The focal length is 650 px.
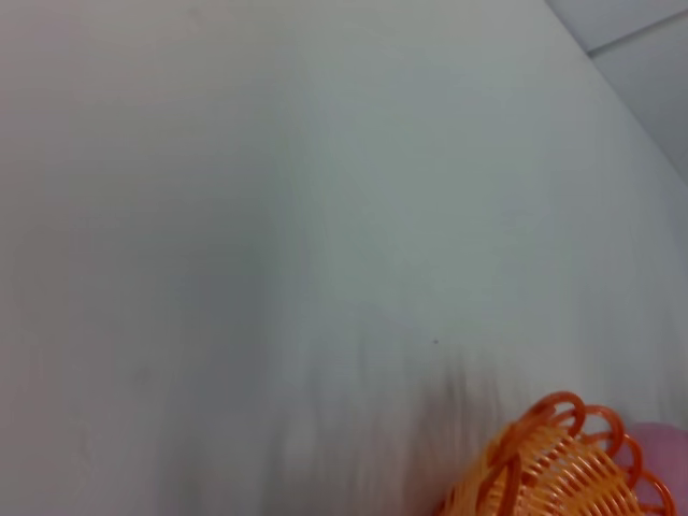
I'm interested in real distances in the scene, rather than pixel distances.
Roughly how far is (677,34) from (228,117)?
0.452 meters

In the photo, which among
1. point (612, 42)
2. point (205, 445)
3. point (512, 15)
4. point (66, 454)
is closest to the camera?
point (66, 454)

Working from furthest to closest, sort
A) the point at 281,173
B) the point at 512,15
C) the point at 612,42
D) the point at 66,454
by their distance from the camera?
1. the point at 612,42
2. the point at 512,15
3. the point at 281,173
4. the point at 66,454

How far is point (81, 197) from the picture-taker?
142 mm

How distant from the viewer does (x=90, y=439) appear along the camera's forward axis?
0.423ft

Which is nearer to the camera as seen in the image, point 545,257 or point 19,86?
point 19,86

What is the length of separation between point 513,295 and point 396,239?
0.093 meters

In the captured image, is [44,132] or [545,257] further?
[545,257]

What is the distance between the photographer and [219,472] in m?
0.151

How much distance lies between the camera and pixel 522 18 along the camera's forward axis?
428 mm

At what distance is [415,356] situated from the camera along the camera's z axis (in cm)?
22.7

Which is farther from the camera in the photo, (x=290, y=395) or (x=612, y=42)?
(x=612, y=42)

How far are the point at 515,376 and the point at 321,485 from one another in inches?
5.34

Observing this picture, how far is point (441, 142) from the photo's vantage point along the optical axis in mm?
287

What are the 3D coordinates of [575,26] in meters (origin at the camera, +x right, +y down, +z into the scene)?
(0.181, -0.178, 0.502)

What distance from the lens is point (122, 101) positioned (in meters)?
0.157

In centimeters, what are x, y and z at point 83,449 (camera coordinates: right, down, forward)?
(-4.9, 3.6, 12.7)

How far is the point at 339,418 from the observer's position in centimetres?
18.8

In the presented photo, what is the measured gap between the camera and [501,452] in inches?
7.17

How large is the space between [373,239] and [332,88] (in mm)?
55

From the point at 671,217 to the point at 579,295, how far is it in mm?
327

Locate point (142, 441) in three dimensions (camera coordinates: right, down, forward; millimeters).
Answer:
(-40, 38, 137)

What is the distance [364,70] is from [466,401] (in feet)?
0.431
